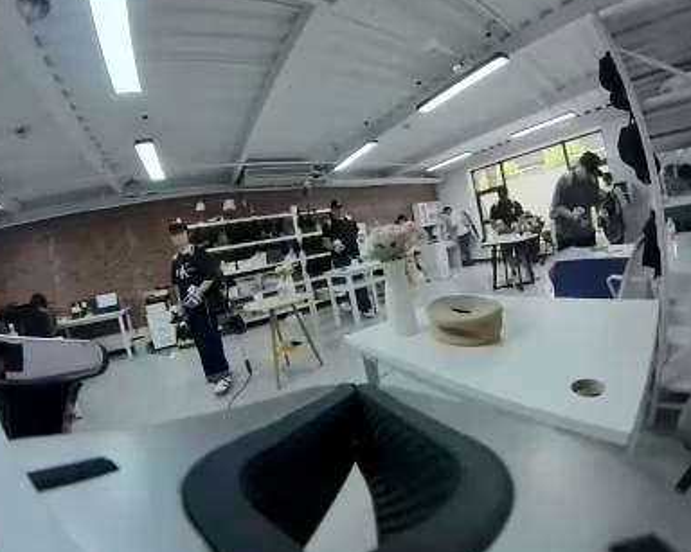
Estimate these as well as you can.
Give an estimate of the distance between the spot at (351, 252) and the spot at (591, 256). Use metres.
About 2.77 metres.
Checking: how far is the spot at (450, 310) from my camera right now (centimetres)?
About 73 centimetres.
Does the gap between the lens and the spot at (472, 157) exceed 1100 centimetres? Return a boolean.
False
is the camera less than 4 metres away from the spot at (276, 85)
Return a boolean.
True
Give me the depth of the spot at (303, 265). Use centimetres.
About 490 centimetres.
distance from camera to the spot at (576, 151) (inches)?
About 141 inches.
